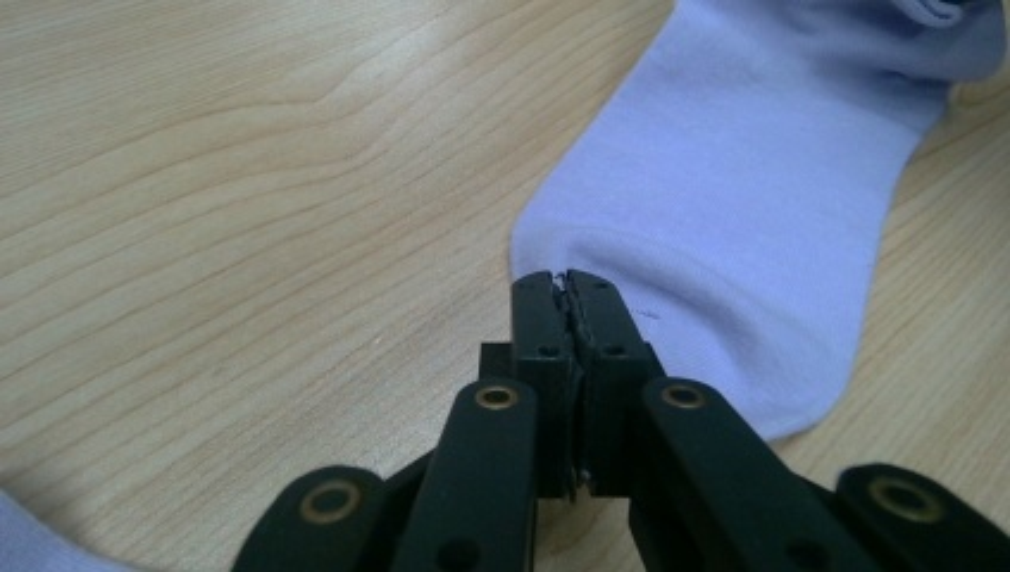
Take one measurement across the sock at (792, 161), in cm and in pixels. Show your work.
Actual size ≈ 7.9 cm
Edges: (639, 62), (883, 220)
Apparent size = √((883 - 639)² + (220 - 62)²) = 291 px
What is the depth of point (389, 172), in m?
0.137
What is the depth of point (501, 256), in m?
0.126
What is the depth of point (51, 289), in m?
0.113
